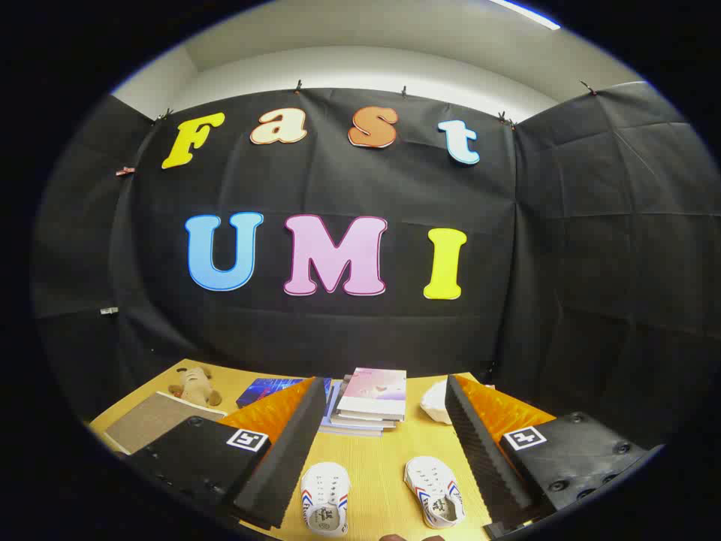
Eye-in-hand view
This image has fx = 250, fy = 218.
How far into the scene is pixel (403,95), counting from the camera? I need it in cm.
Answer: about 88.5 cm
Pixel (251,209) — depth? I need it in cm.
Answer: about 85.0 cm
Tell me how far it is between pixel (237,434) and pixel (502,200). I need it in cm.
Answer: about 116.8 cm
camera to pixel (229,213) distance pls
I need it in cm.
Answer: about 84.4 cm
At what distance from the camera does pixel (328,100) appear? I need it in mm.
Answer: about 856 mm
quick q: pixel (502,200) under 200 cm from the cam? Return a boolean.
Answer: true
